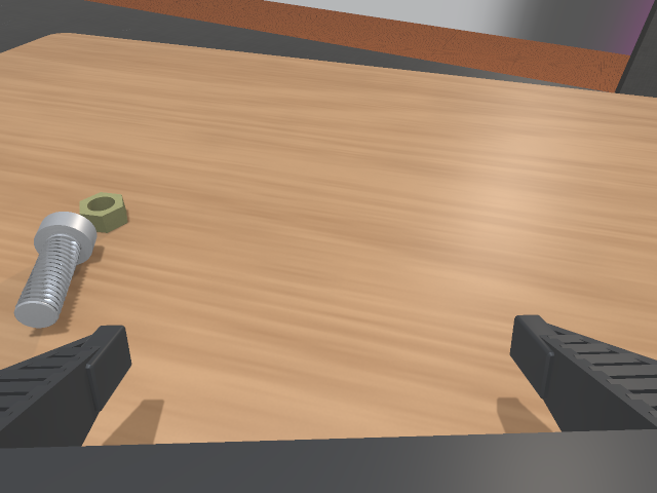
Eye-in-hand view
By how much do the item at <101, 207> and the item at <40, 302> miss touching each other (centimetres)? 0.9
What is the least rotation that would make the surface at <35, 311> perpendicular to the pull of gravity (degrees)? 90
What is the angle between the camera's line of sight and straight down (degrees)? 51
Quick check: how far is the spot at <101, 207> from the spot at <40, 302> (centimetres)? 6.6
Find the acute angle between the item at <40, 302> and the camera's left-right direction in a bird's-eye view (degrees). 79
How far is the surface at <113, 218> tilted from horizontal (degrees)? 89
